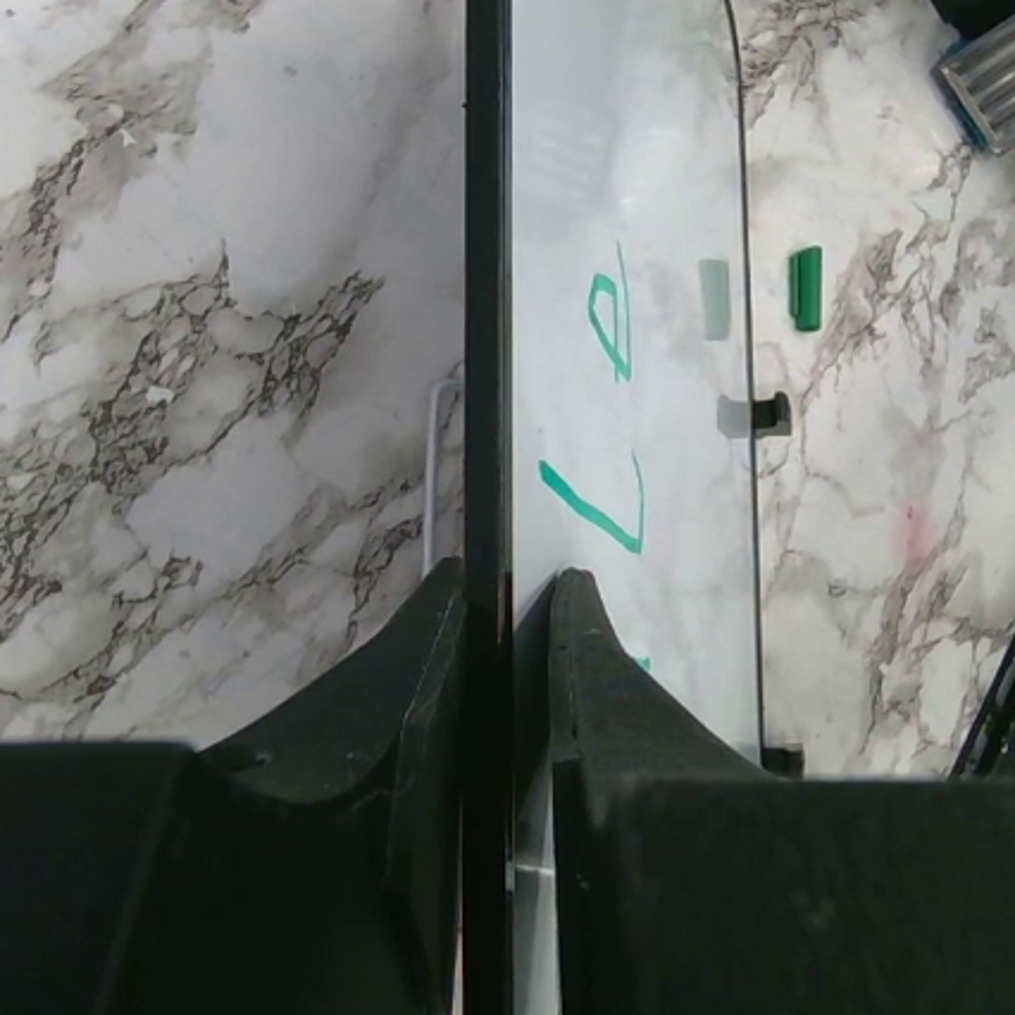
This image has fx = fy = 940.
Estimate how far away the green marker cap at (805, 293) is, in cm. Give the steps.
Actual span ≈ 4.2 cm
Opposite edges: (805, 248), (805, 332)
Span in pixels = 332 - 248 = 84 px
Depth = focal length × actual span / span in pixels = 940 × 4.2 / 84 = 47.0 cm
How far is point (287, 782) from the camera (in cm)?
6.5
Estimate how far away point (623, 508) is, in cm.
19.2
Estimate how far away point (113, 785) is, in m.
0.035
